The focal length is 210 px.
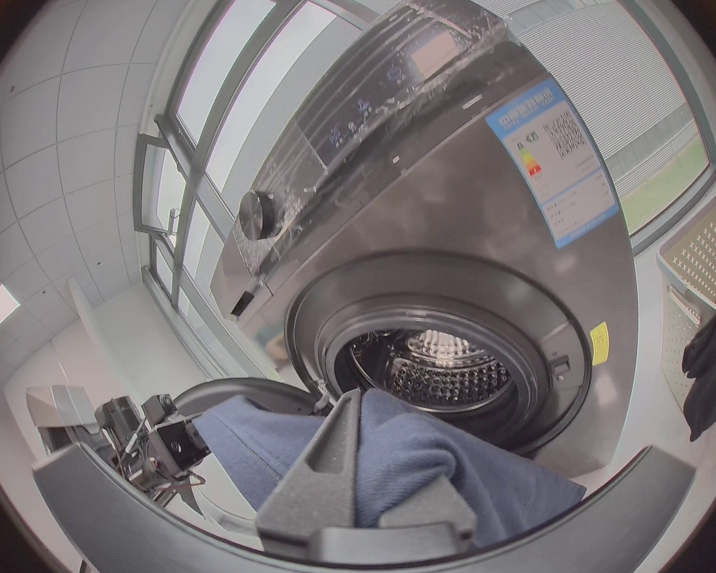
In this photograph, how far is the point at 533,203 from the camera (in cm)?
11.7

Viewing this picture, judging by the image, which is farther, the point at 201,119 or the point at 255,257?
the point at 201,119

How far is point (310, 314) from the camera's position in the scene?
0.289 meters

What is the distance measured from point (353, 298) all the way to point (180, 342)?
420.1 cm

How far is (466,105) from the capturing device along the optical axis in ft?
0.343

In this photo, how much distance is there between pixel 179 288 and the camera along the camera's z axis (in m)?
2.587

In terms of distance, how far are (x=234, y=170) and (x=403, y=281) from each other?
63.70 inches

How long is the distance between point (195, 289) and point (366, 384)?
284.3cm

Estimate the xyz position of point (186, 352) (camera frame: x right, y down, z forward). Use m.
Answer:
(-2.998, 1.158, 2.891)

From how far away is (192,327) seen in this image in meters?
3.073

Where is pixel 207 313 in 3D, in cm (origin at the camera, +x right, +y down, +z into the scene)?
(-193.9, 34.9, 230.6)

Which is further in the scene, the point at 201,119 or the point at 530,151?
the point at 201,119

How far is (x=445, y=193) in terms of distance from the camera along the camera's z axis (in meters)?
0.143

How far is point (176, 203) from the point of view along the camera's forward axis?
159.6 cm

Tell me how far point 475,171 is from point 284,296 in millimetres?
265

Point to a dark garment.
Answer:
[715,369]

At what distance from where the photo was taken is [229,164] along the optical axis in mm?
1217

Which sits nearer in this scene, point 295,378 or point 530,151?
point 530,151
